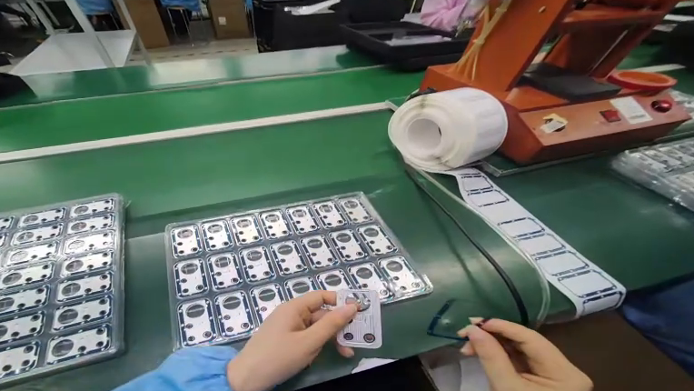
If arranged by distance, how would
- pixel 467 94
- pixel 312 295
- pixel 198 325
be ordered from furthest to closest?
pixel 467 94
pixel 198 325
pixel 312 295

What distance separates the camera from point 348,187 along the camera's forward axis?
1.759 feet

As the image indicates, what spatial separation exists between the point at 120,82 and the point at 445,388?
1881 millimetres

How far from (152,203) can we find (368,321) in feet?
1.553

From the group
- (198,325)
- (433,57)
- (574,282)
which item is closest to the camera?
(198,325)

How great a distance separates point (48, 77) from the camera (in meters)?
1.524

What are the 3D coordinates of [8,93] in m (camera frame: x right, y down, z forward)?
(-0.920, -0.375, 0.679)

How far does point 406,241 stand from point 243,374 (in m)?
0.310

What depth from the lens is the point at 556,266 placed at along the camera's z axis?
0.450 m

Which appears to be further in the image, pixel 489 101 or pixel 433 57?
pixel 433 57

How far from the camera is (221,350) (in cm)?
22.3

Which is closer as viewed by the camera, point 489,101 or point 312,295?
point 312,295

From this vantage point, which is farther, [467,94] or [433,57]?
[433,57]

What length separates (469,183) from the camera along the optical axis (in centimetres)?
55.2

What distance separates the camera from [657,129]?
71.4cm

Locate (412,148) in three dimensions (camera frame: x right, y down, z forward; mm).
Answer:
(116, -114, 593)

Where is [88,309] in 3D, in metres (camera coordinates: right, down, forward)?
(-0.308, 0.180, 0.279)

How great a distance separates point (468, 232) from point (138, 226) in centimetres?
53.5

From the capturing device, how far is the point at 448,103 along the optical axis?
515 mm

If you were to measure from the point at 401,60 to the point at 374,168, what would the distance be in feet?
2.292

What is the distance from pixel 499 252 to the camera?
1.486 ft

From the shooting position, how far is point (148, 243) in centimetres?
39.0

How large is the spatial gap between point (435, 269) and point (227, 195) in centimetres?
38.4
